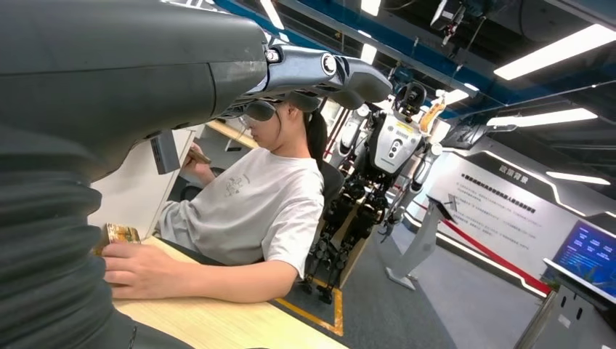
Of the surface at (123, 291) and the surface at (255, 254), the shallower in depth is the surface at (123, 291).
